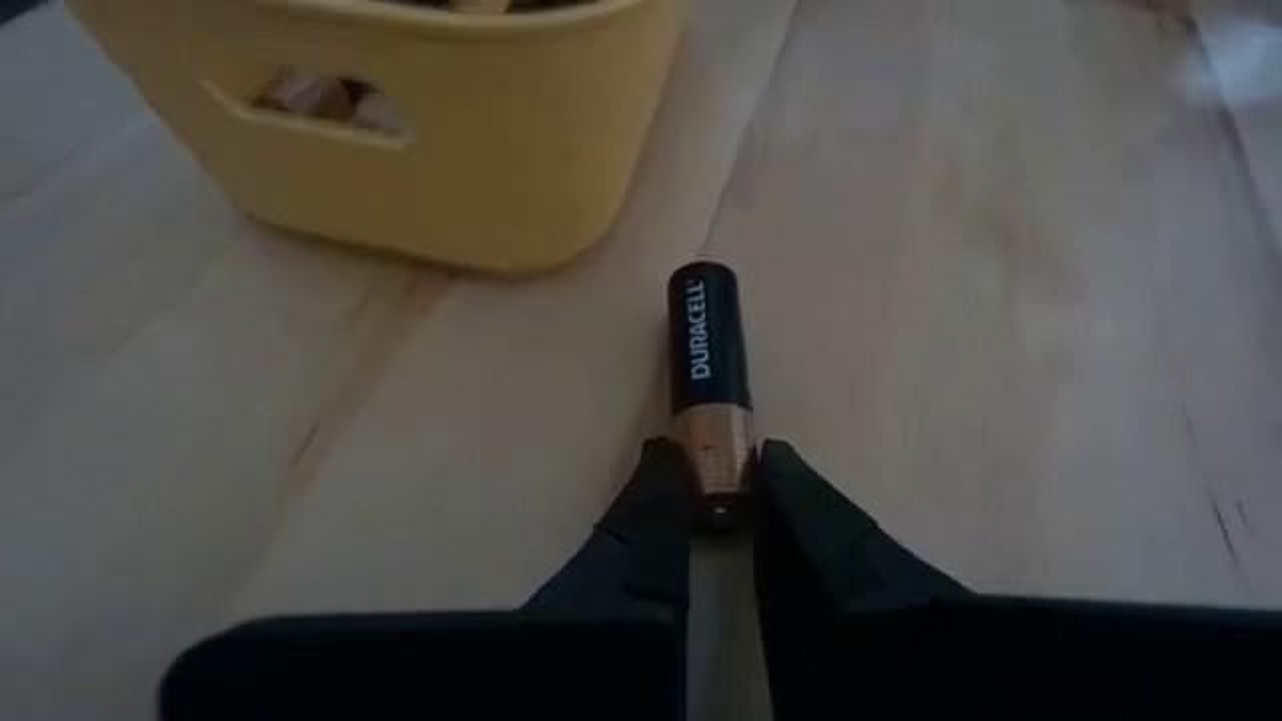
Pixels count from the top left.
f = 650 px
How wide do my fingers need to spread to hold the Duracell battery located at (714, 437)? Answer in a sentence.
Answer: To fit around the Duracell battery located at (714, 437), the fingers should spread 0.013 m.
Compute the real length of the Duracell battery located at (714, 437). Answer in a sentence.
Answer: The object referred to as the Duracell battery located at (714, 437) is roughly 0.048 m long.
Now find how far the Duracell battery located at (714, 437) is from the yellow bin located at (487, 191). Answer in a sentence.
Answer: The vector from the yellow bin located at (487, 191) to the Duracell battery located at (714, 437) has a length of 0.055 m.
